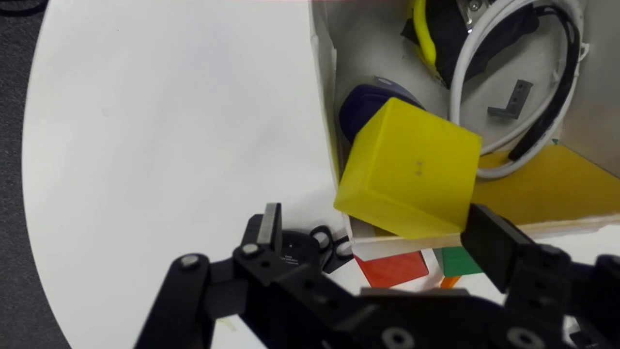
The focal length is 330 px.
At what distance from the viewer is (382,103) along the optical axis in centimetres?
19.5

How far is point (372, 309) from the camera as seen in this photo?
7.9 centimetres

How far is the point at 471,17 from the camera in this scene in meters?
0.190

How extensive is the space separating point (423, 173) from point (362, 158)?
2.9 cm

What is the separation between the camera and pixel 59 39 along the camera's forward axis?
0.256 m

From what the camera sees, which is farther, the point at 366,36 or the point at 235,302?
the point at 366,36

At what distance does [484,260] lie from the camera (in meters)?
0.138

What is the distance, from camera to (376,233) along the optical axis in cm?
20.4

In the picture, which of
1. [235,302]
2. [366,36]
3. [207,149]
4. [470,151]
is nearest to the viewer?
[235,302]

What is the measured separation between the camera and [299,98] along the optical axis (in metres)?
0.265

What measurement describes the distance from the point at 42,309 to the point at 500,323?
2.049 meters

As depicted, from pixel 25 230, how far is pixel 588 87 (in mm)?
1741

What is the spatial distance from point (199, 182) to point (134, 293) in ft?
0.576

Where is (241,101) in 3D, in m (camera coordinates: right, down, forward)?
(-0.051, -0.059, 0.269)

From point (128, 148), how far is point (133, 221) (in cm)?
8.0

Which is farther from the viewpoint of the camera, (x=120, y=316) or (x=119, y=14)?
(x=120, y=316)

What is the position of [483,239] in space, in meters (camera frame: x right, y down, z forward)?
(0.074, 0.027, 0.139)

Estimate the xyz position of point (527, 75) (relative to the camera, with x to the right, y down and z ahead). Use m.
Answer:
(0.162, -0.071, 0.241)

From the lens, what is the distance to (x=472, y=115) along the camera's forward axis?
0.846ft

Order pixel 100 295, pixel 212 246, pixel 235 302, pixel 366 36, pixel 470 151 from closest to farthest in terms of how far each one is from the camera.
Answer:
pixel 235 302, pixel 470 151, pixel 366 36, pixel 212 246, pixel 100 295

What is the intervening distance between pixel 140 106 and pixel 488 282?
36.9 centimetres

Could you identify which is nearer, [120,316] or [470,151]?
[470,151]

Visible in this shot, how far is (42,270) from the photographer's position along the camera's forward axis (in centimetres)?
37.3
